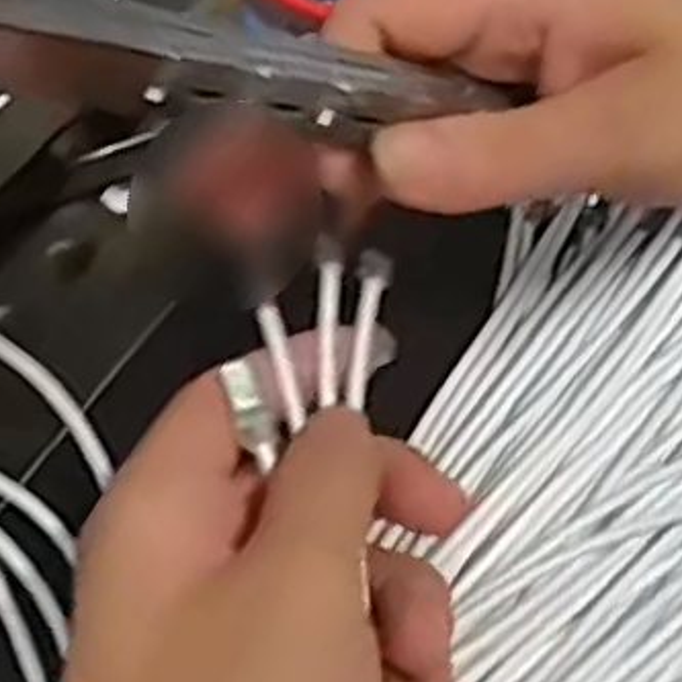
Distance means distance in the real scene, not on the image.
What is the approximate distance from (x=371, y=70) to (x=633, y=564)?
144 millimetres

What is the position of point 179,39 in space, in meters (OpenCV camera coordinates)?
(-0.033, -0.061, 0.237)

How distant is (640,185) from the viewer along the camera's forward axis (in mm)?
291

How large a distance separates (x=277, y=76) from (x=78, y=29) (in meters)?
0.048

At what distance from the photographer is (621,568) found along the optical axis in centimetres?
31.5

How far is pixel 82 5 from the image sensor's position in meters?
0.223

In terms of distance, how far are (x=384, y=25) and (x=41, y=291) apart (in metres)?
0.164

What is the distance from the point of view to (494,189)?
0.286m

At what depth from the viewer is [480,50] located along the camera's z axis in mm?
290

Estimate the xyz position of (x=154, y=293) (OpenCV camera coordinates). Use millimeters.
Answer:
(-64, -17, 415)

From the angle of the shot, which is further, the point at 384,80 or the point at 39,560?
the point at 39,560

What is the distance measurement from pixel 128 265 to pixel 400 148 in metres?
0.165

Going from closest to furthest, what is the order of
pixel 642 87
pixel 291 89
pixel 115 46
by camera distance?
1. pixel 115 46
2. pixel 291 89
3. pixel 642 87

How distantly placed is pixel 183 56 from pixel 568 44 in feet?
0.333

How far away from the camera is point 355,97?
0.879 ft

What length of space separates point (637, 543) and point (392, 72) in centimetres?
13.8

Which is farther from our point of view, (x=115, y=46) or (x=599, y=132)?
(x=599, y=132)

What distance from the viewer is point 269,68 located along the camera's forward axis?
25.0 centimetres

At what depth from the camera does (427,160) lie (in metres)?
0.277

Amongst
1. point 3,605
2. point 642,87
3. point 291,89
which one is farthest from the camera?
point 3,605

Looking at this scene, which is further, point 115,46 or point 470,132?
point 470,132

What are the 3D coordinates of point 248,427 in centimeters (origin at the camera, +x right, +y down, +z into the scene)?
(-2.1, 2.0, 28.4)

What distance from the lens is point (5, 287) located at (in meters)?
0.386
